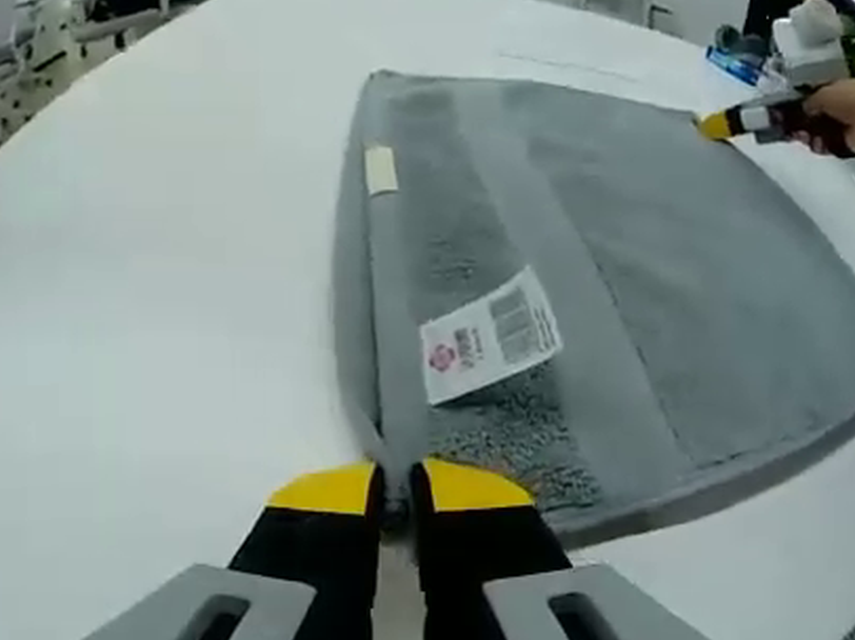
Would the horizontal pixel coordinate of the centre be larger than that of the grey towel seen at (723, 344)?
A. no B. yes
A. no
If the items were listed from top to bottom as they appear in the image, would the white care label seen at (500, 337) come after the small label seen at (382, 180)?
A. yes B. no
A. yes
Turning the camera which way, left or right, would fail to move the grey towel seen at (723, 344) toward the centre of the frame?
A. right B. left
B. left
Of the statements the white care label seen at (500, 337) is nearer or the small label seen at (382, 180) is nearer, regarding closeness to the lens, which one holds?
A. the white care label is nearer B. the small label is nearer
A. the white care label is nearer
